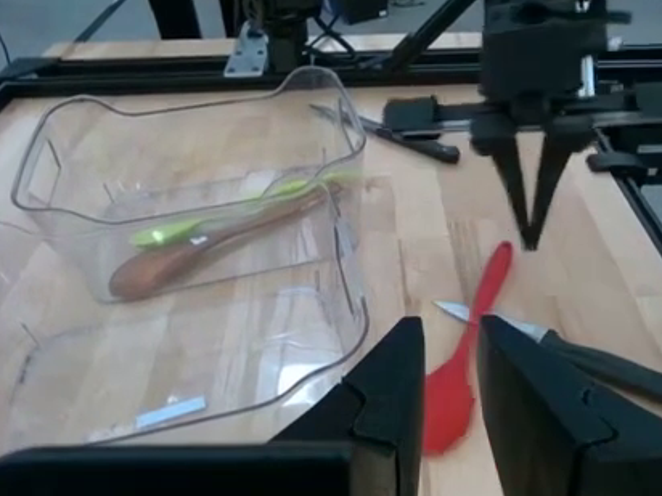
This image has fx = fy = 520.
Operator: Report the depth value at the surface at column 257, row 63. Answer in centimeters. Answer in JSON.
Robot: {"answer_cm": 71.3}
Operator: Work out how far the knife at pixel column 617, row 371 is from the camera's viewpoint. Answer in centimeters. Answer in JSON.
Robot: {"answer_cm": 33.4}
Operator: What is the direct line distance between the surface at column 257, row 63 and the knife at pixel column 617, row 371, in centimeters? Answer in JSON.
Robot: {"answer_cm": 58.3}
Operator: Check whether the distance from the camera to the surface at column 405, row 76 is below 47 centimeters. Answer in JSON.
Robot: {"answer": false}
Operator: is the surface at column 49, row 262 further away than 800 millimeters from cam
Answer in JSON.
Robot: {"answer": false}
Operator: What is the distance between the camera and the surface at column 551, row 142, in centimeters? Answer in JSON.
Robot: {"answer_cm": 29.2}
